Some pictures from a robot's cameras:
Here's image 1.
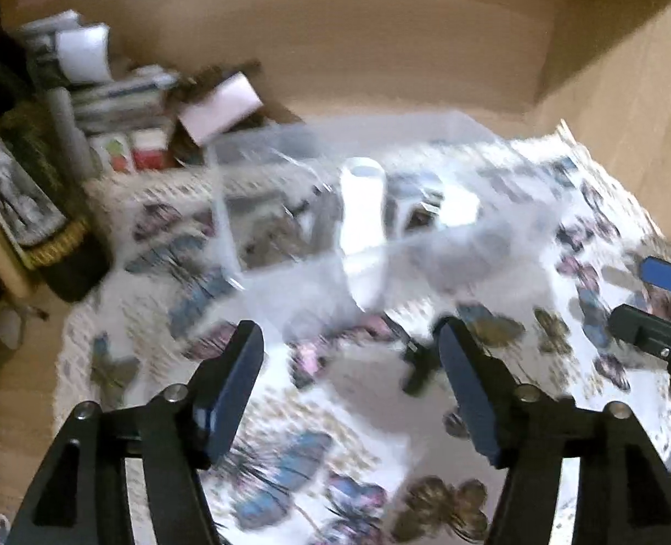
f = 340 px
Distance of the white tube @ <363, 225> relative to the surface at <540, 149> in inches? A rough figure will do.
roughly 13 inches
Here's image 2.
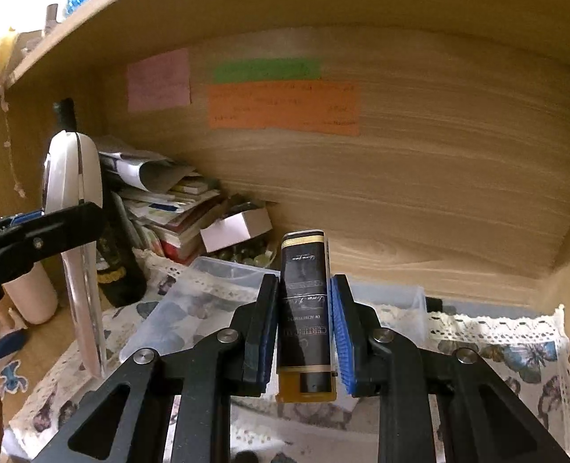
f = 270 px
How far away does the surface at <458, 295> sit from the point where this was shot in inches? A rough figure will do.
roughly 13 inches
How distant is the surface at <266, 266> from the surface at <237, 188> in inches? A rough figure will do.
roughly 5 inches
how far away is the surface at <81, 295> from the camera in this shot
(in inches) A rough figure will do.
roughly 4 inches
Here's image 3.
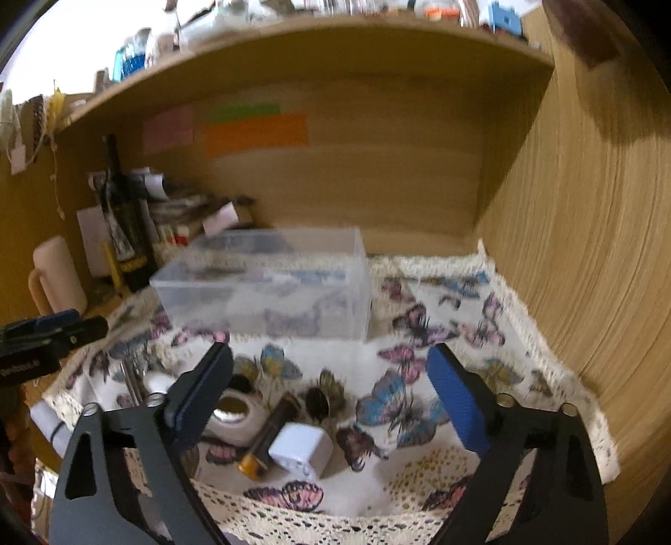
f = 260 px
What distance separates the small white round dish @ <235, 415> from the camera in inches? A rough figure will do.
roughly 7 inches
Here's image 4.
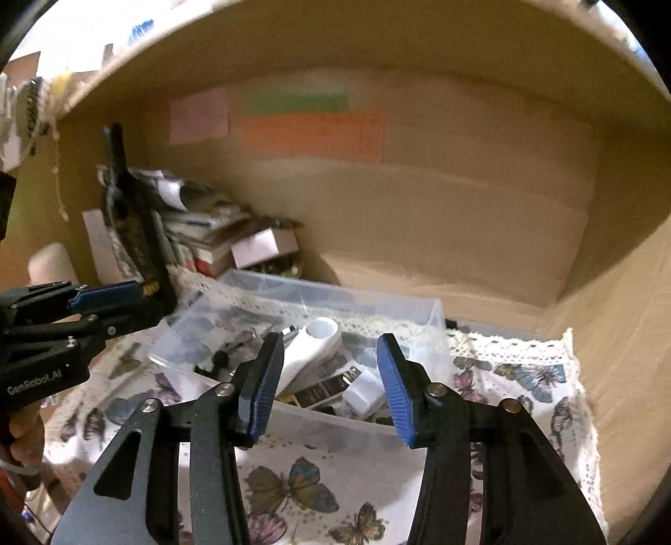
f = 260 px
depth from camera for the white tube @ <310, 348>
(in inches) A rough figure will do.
roughly 10 inches
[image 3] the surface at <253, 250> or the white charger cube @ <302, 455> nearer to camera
the white charger cube @ <302, 455>
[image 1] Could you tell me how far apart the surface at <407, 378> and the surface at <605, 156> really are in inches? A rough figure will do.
roughly 16 inches
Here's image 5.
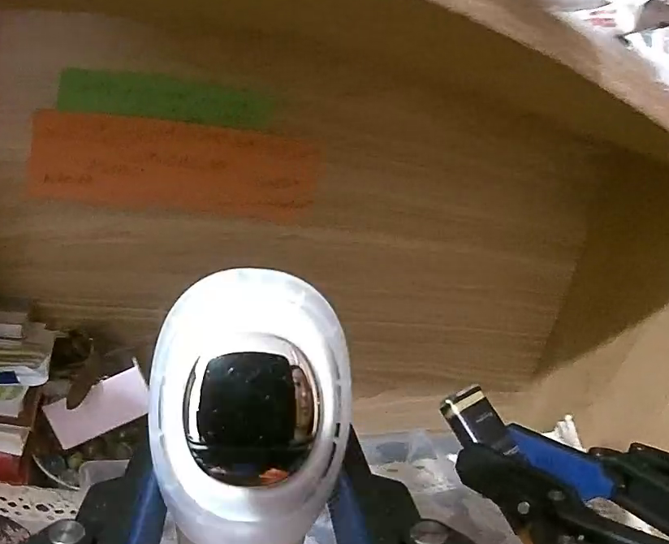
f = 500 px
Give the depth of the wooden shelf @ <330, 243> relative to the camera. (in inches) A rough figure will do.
roughly 15 inches
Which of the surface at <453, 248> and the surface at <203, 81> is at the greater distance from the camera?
the surface at <453, 248>
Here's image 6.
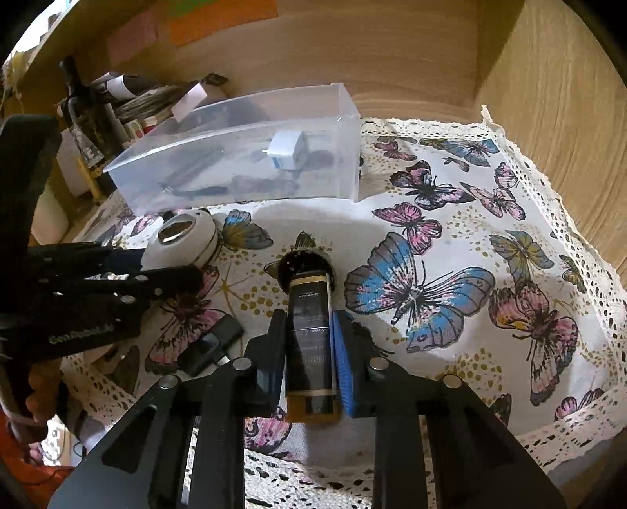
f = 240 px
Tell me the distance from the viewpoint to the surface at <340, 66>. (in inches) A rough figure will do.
roughly 11 inches
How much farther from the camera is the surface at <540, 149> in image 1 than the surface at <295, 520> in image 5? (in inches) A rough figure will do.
12 inches
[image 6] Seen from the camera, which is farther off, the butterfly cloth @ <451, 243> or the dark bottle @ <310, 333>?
the butterfly cloth
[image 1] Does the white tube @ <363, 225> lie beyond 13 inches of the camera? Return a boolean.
false
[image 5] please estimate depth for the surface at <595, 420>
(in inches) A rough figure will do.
roughly 18 inches
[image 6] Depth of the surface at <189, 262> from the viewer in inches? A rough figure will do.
roughly 6 inches
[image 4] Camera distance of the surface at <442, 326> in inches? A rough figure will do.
roughly 9 inches
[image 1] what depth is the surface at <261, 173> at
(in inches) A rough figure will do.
roughly 11 inches
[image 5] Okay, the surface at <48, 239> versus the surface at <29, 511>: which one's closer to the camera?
the surface at <29, 511>
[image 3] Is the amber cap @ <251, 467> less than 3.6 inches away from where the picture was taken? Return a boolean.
false
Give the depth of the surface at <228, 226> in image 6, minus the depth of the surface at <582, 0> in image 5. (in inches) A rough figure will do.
3 inches
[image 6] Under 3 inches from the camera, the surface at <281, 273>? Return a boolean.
false
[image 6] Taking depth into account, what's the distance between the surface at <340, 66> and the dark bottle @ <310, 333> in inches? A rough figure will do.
roughly 15 inches
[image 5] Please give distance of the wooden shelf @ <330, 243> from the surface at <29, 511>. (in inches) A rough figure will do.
roughly 11 inches
